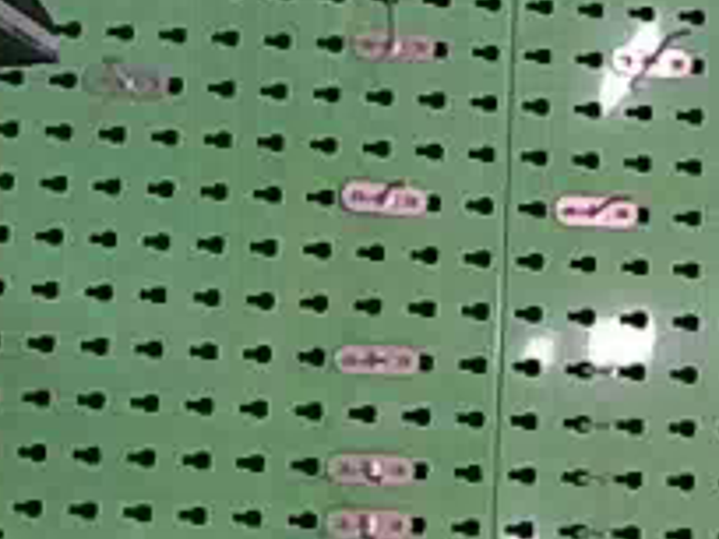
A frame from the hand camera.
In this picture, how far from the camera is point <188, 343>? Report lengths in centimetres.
71.2 cm.
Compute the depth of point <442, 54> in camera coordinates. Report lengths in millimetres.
769 mm.
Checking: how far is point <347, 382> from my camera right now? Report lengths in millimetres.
701 mm.
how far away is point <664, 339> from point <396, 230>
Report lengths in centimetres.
27.3 cm.
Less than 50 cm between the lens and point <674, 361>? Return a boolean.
False
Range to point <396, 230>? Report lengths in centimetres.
72.0 cm.
